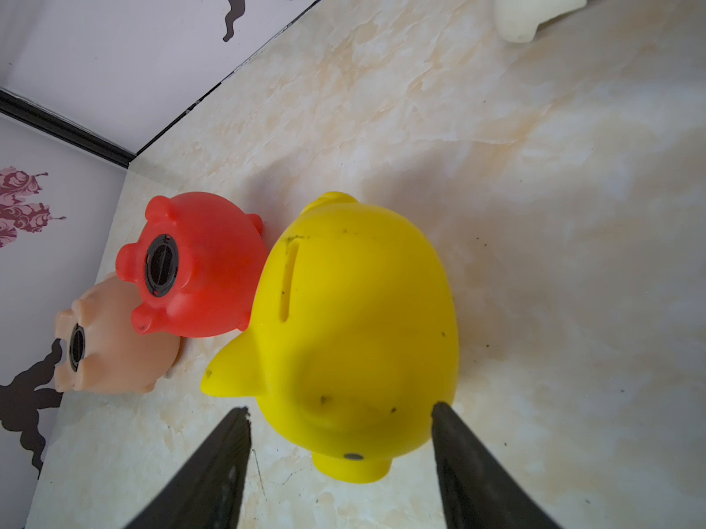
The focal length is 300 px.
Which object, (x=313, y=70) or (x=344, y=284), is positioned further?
(x=313, y=70)

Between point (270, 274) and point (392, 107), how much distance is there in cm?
18.8

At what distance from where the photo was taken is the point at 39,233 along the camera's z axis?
579 mm

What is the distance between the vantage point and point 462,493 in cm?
8.1

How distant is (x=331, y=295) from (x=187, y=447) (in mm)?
292

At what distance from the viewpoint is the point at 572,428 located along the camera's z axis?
0.464 ft

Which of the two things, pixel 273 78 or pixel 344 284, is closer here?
pixel 344 284

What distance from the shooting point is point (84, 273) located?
632 millimetres

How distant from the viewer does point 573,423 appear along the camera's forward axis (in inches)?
5.58

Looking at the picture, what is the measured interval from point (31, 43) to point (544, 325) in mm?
792

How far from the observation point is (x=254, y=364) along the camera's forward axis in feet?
0.38

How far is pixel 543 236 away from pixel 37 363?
85.8cm

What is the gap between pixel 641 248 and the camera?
14.2 cm

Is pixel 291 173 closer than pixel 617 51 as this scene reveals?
No

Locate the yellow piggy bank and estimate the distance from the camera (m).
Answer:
[351,329], 0.105 m

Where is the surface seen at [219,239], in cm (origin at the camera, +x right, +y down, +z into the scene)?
(-9.9, -1.8, 21.6)

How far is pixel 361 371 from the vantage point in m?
0.10

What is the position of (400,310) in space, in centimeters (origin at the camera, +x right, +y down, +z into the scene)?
(1.8, 1.6, 11.2)
